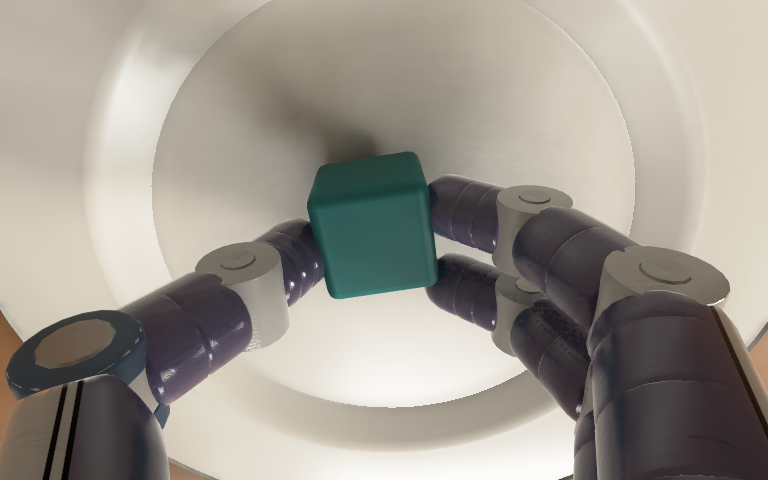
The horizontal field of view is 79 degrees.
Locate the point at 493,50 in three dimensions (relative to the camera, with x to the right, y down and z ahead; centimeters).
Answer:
(3.0, -5.2, 13.0)

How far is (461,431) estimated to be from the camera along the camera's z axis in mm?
191

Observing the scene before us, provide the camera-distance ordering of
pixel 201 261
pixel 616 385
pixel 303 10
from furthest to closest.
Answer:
pixel 303 10 > pixel 201 261 > pixel 616 385

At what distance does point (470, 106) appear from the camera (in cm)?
13.7

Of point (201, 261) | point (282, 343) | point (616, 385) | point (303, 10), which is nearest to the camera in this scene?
point (616, 385)

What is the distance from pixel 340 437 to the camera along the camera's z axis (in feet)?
0.63

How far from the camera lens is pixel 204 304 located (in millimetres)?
92

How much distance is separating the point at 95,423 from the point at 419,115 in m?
0.11

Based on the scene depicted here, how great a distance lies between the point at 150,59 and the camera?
0.408 ft

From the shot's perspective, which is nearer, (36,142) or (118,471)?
(118,471)

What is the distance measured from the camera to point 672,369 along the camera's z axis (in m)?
0.06

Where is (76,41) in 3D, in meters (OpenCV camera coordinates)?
(-0.077, -0.050, 0.118)

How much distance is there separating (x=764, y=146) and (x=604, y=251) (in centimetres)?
9.0

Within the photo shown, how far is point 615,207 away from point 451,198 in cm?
7.2

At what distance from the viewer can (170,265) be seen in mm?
161

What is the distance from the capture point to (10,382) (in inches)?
2.84

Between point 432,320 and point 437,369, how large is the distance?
2.4 centimetres

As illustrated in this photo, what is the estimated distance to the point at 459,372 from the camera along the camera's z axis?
0.611ft

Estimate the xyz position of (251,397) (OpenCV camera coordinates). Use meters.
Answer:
(-0.052, 0.062, 0.184)

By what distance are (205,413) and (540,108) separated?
0.16 metres

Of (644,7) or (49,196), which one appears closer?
(644,7)

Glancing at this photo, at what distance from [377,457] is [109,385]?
5.76 inches

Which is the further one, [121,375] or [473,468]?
[473,468]
